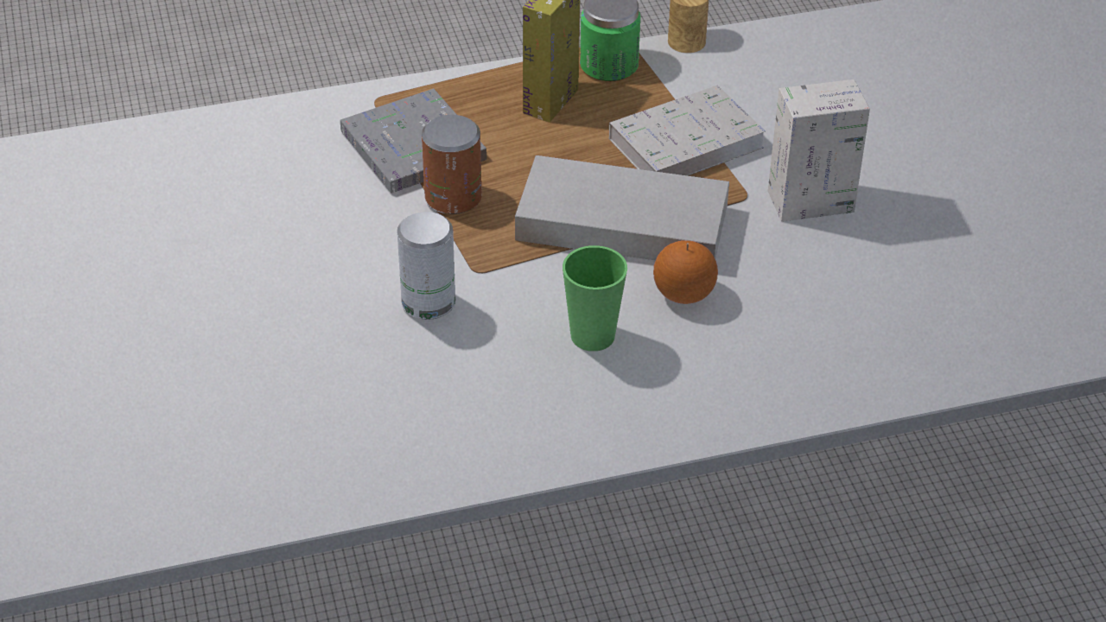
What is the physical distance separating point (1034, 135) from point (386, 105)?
0.877m

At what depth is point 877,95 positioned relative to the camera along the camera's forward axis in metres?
2.668

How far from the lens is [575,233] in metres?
2.408

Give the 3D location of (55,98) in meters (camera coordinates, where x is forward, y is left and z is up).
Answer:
(3.667, 0.946, 0.405)

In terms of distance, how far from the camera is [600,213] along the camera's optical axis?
241.3 centimetres

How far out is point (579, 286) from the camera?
2.216m

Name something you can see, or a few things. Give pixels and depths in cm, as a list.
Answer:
- book (687, 134): 255.2 cm

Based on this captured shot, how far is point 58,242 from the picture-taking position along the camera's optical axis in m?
2.432

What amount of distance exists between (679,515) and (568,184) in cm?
68.6

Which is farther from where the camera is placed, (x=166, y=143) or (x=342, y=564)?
(x=342, y=564)

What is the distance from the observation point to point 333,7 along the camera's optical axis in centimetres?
389.4

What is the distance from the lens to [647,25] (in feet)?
12.651

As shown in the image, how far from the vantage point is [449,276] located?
230.1 centimetres

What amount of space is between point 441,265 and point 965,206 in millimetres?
706

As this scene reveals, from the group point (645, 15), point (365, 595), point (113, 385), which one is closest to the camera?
point (113, 385)

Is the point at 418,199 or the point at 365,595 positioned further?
the point at 365,595

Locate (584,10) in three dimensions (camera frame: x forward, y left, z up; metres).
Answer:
(2.633, -0.043, 0.410)

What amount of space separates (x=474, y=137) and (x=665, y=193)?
9.92 inches
